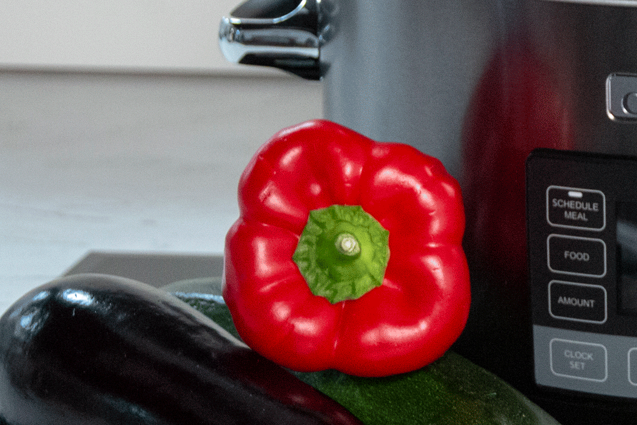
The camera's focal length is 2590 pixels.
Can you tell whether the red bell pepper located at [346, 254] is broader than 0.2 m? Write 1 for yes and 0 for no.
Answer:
0
